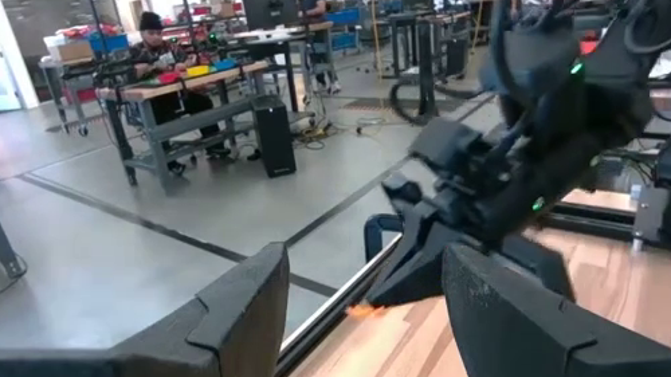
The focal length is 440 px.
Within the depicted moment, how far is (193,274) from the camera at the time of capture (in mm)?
2422

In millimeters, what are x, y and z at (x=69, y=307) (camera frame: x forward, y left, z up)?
(2266, 1413, -634)

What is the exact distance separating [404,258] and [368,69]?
609.0cm

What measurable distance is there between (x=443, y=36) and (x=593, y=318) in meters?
6.327

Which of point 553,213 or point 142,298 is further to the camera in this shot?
point 142,298

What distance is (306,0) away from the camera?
4.928 m

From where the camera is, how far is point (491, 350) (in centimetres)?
8.1

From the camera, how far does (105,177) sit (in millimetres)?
4135

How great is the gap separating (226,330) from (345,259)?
7.688 feet

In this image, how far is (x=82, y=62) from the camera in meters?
4.693

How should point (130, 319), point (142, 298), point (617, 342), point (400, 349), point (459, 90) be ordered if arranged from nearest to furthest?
point (617, 342) → point (400, 349) → point (130, 319) → point (142, 298) → point (459, 90)

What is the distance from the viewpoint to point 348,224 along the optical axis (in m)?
2.729

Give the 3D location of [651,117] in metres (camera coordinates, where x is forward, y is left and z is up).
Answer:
(0.344, -0.251, 0.056)

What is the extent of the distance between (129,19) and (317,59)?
2.434 metres

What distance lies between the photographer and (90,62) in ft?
14.972

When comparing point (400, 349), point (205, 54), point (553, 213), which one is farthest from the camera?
point (205, 54)

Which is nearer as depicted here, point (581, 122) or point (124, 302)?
point (581, 122)

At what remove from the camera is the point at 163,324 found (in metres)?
0.065

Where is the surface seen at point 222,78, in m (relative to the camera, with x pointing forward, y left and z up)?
(3.407, 0.893, 0.865)

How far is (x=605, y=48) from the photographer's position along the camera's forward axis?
0.378 meters

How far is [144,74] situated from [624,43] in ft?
11.951

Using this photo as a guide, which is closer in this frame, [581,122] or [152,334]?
[152,334]

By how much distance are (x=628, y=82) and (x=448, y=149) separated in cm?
16.3
